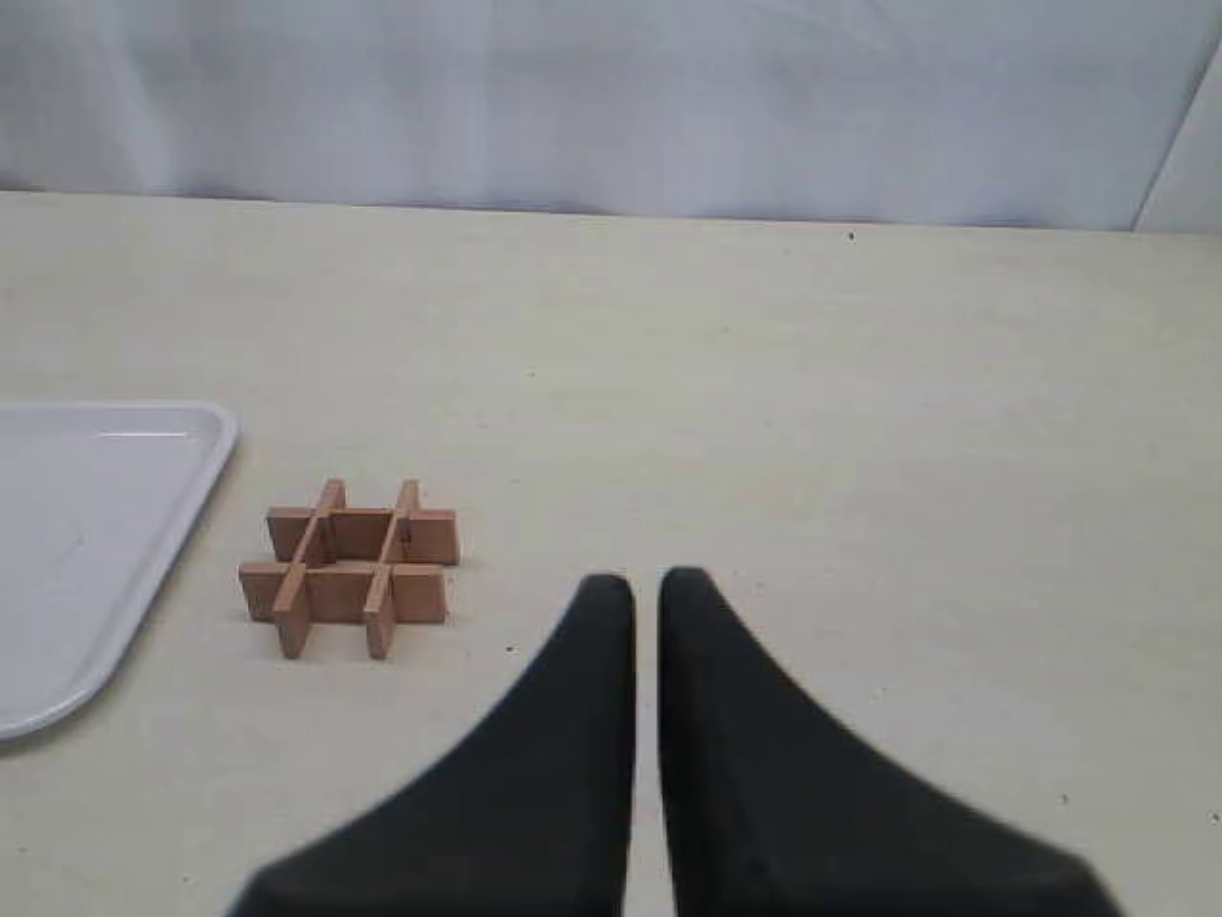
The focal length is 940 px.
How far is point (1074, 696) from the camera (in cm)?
34.1
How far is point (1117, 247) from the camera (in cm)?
65.2
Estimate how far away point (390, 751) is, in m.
0.318
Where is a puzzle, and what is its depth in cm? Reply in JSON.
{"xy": [350, 568], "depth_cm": 35.7}
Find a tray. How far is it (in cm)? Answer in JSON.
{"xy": [77, 518], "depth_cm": 40.6}
